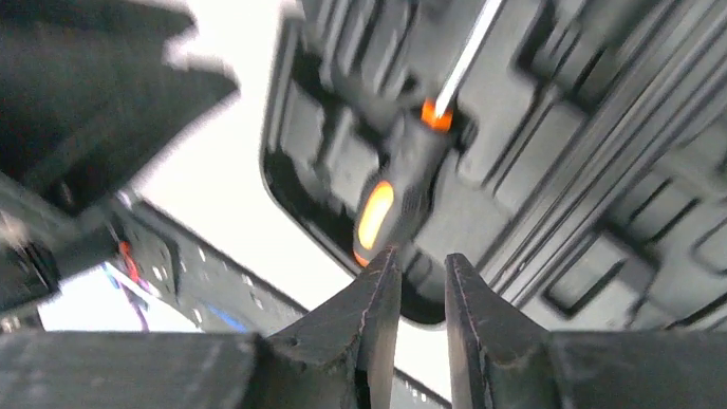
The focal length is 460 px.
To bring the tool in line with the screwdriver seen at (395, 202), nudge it left.
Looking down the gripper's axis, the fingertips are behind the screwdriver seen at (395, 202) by 5.8 centimeters.
